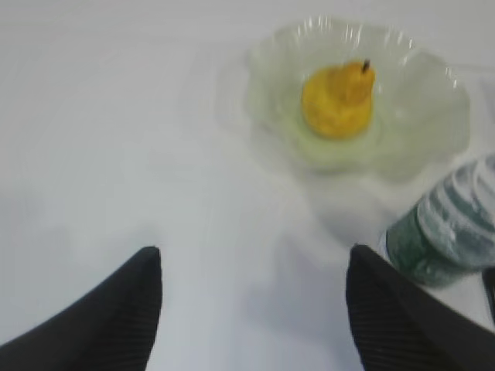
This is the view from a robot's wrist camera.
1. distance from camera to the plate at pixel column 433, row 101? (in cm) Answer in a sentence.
Looking through the camera, the plate at pixel column 433, row 101 is about 38.7 centimetres away.
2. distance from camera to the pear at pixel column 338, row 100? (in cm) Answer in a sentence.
Looking through the camera, the pear at pixel column 338, row 100 is about 34.4 centimetres away.
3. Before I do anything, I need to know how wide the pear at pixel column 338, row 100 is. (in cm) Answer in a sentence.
The width across the pear at pixel column 338, row 100 works out to 6.5 centimetres.
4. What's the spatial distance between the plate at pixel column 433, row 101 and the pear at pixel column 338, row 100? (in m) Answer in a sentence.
The estimated distance from the pear at pixel column 338, row 100 to the plate at pixel column 433, row 101 is 0.114 metres.
